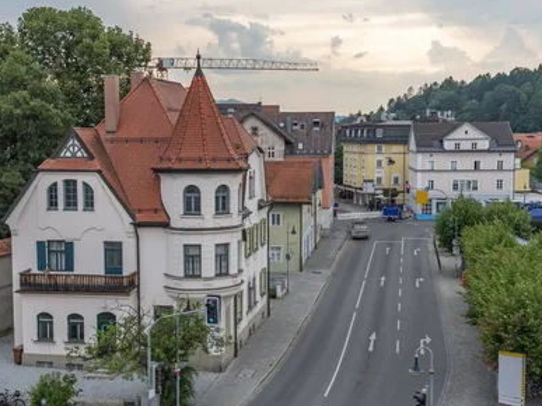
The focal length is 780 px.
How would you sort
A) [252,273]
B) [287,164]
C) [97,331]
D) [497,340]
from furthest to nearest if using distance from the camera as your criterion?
1. [287,164]
2. [252,273]
3. [97,331]
4. [497,340]

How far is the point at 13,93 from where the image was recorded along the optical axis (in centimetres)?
4921

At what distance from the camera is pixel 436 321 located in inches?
1941

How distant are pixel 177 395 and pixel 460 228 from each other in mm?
40633

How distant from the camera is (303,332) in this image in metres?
46.6

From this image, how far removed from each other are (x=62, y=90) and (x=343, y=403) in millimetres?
36505

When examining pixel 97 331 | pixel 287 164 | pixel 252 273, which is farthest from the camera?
pixel 287 164

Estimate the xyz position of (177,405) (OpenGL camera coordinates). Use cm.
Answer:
(-386, -833, -3239)

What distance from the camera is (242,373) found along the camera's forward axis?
38611mm

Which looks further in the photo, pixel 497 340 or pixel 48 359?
pixel 48 359

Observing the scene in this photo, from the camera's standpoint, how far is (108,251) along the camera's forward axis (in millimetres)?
39411

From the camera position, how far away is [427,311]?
5203 cm

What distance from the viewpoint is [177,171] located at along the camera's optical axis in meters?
38.1

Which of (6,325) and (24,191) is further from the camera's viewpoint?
(6,325)

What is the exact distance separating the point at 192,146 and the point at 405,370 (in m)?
15.4

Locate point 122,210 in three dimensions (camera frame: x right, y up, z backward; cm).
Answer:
(-731, -38, -3886)

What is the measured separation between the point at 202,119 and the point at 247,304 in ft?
37.5

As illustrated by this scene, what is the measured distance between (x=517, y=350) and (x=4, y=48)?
42.9 metres

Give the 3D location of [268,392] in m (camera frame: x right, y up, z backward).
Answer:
(-0.13, -8.71, -36.02)

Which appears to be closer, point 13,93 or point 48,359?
point 48,359

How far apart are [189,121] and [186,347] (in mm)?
11617

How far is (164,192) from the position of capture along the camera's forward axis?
3884 centimetres

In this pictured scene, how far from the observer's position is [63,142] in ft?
128
